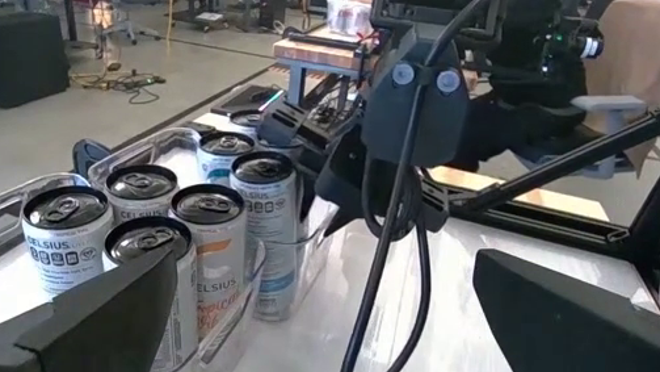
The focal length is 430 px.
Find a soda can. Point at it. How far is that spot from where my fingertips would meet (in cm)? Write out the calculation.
Where the fingertips would meet: at (332, 270), depth: about 11.0 cm
Soda can: at (142, 187), depth: about 33.2 cm
Ahead = object depth - fingertip depth = 33.2 - 11.0 = 22.2 cm
Right of the fingertips: about -12.8 cm
Down from the fingertips: about -2.6 cm
Distance = sqrt(ahead^2 + right^2 + down^2) = sqrt(22.2^2 + (-12.8)^2 + (-2.6)^2) = 25.8 cm
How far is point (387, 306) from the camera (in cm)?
46.9
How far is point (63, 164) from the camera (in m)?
2.538
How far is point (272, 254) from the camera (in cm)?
38.6
